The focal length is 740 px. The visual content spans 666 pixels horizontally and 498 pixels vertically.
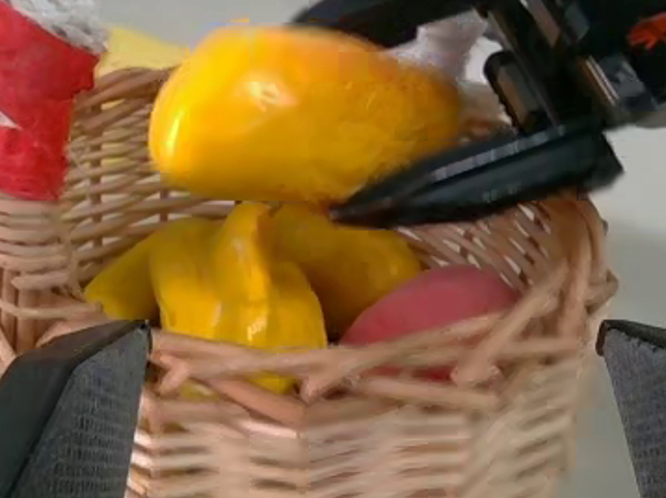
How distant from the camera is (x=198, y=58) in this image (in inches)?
7.08

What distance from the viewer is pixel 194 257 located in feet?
0.775

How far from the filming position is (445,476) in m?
0.169

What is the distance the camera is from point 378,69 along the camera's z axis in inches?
7.42

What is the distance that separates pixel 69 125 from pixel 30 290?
0.035 metres

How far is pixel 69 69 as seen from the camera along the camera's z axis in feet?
0.442

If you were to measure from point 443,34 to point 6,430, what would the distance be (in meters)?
0.199

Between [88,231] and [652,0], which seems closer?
[652,0]

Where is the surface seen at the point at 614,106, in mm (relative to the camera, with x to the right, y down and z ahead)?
(67, -34, 179)

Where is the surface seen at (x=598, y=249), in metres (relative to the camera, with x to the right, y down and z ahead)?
(0.064, 0.000, 0.179)

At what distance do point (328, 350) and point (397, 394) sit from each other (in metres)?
0.019

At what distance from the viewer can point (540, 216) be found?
0.210 metres

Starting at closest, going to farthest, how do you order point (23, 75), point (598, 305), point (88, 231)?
point (23, 75) < point (598, 305) < point (88, 231)

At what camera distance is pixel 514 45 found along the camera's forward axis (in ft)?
0.698

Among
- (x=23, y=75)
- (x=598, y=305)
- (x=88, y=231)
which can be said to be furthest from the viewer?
(x=88, y=231)

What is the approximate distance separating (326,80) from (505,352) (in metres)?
0.077

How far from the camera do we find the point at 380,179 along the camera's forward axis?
0.194 meters

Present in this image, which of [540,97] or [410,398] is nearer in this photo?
[410,398]

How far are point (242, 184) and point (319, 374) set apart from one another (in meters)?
0.065

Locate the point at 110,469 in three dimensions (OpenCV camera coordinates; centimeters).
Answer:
(-2.7, 2.7, 8.6)

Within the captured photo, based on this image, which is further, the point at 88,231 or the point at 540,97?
the point at 88,231

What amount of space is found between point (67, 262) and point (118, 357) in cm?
6.9

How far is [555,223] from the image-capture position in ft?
0.652
